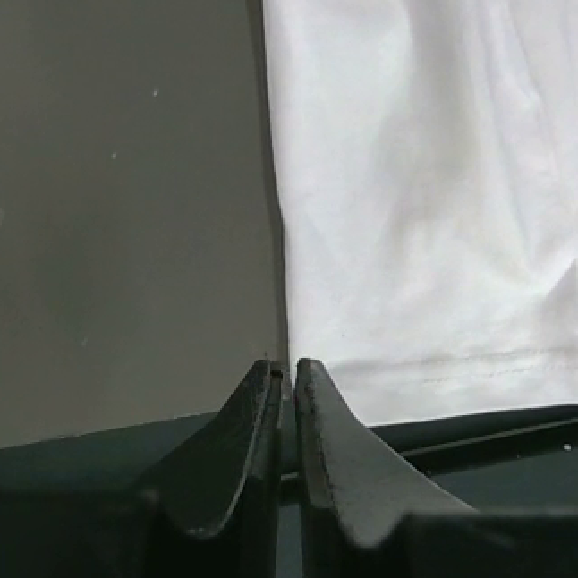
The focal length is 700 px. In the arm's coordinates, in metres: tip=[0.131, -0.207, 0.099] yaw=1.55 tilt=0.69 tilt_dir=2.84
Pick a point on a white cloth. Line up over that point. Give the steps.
White cloth: at (537, 174)
Where the gripper would land: (230, 289)
Error right in the picture ≈ 0.103 m
Error up in the picture ≈ 0.037 m
Picture right, in the arm's axes = (cos(yaw), sin(yaw)) = (cos(1.55), sin(1.55)) = (0.021, 1.000)
Picture up, in the arm's axes = (-sin(yaw), cos(yaw)) = (-1.000, 0.021)
Move = error right · picture right + error up · picture up = 0.103 · (0.021, 1.000) + 0.037 · (-1.000, 0.021) = (-0.035, 0.104) m
Target = tip + move = (0.131, -0.207) + (-0.035, 0.104) = (0.096, -0.103) m
Length of the move = √((-0.035)² + 0.104²) = 0.110 m
Lined up already (within 0.02 m)? 0.110 ≥ 0.02, so no
